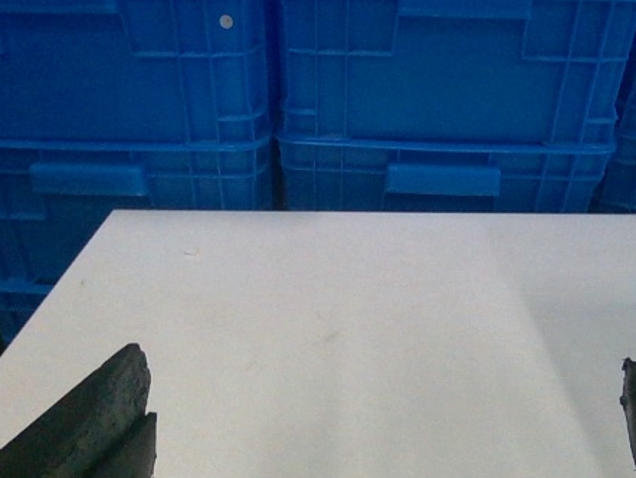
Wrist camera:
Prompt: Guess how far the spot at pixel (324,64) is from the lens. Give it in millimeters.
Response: 503 millimeters

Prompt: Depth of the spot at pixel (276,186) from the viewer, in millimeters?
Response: 590 millimeters

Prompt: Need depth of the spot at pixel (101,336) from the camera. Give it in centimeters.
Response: 39 centimeters

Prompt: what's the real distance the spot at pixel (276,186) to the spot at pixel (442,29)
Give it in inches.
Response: 9 inches

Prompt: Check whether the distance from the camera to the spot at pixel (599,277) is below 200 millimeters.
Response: no

